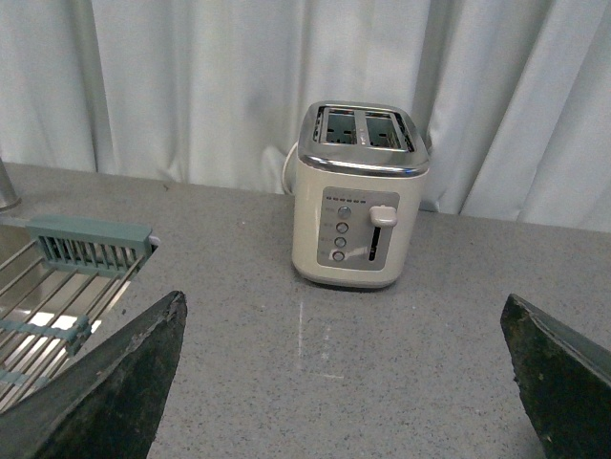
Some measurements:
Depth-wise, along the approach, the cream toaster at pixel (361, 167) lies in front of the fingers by 0.302 meters.
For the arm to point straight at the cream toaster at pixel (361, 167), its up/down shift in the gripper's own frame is 0.072 meters down.
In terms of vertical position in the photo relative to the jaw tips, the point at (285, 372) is further down.
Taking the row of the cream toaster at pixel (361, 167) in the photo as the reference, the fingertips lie below it.
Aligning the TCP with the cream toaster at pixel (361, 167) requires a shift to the right.
